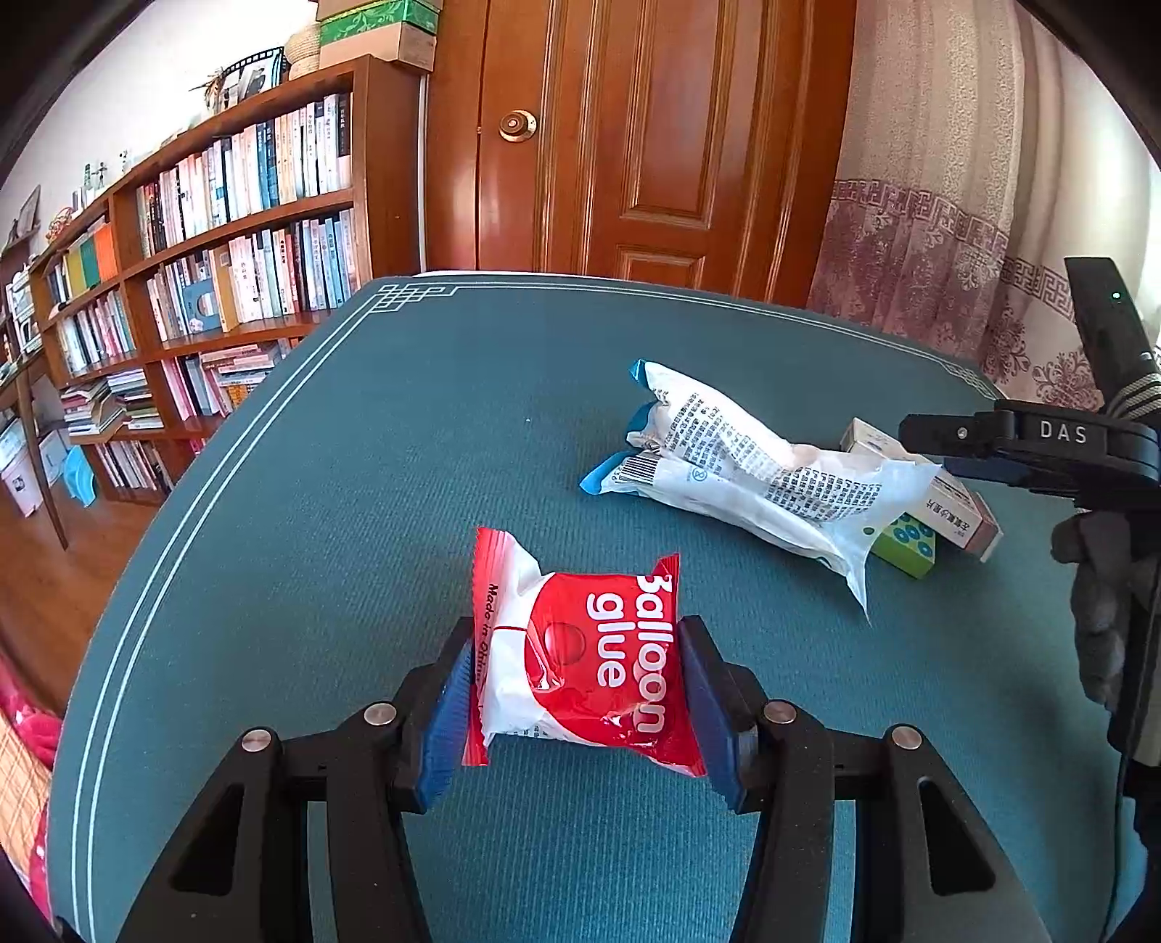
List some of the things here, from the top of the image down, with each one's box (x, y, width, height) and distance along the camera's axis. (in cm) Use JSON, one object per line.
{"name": "white plastic snack package", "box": [581, 361, 359, 250], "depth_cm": 16.6}
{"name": "green box", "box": [871, 514, 65, 64], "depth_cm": 17.1}

